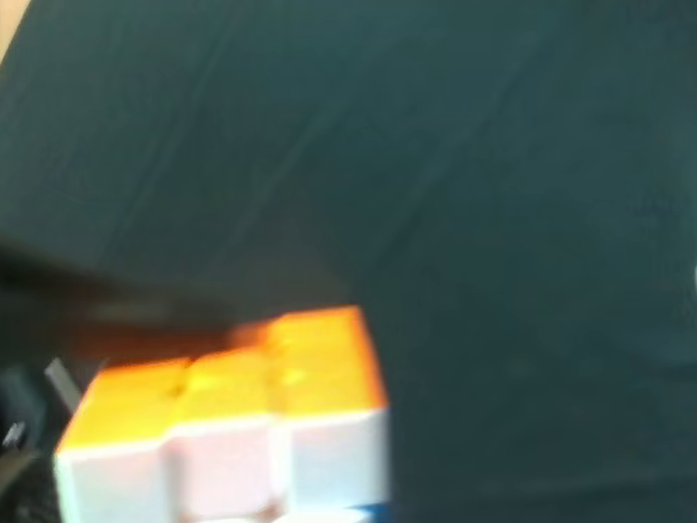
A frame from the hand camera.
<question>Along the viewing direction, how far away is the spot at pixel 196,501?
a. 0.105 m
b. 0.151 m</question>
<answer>b</answer>
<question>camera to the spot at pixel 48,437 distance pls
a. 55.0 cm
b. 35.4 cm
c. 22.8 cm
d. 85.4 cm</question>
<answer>a</answer>
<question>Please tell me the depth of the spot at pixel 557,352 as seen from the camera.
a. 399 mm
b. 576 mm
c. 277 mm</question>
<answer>a</answer>
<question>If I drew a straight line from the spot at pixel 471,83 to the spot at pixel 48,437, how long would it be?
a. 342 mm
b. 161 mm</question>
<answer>a</answer>
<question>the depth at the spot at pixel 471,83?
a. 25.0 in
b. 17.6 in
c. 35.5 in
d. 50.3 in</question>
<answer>b</answer>
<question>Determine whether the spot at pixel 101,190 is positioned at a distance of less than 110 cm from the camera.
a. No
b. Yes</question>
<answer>b</answer>
